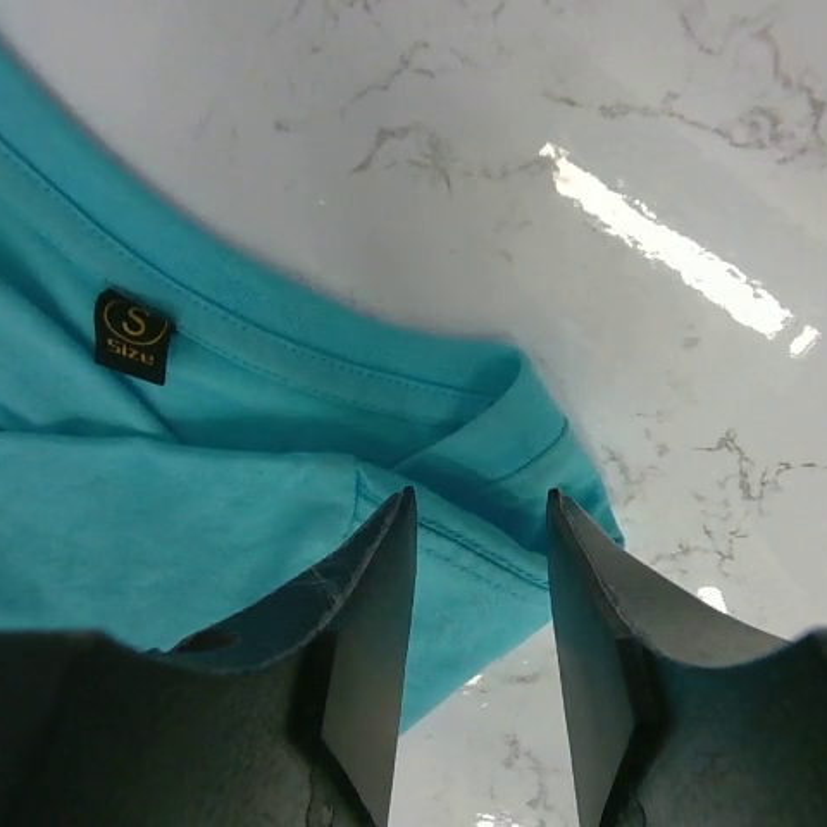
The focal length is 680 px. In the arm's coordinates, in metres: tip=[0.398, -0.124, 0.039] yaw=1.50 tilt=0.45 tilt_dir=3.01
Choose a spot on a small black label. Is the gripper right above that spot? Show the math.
Small black label: pixel (133, 331)
Where the gripper would land: (477, 466)
Gap right in the image ≈ -0.075 m
Gap up in the image ≈ 0.037 m
Image right, in the arm's axes = (cos(yaw), sin(yaw)) = (cos(1.50), sin(1.50)) = (0.071, 0.997)
Image up, in the arm's axes = (-sin(yaw), cos(yaw)) = (-0.997, 0.071)
Move = gap right × image right + gap up × image up = -0.075 × (0.071, 0.997) + 0.037 × (-0.997, 0.071) = (-0.042, -0.072) m
Target = tip + move = (0.398, -0.124) + (-0.042, -0.072) = (0.356, -0.196) m
Distance to move = √((-0.042)² + (-0.072)²) = 0.083 m
Lined up (within 0.02 m)? 0.083 ≥ 0.02, so no
